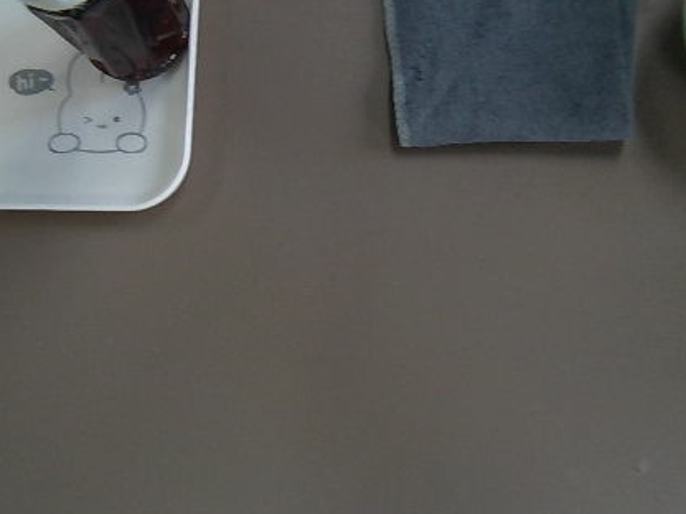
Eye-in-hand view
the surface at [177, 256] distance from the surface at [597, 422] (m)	0.244
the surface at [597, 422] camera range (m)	0.395
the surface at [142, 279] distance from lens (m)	0.432
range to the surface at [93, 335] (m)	0.432
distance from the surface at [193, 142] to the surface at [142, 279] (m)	0.083
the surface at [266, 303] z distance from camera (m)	0.422
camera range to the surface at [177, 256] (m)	0.431
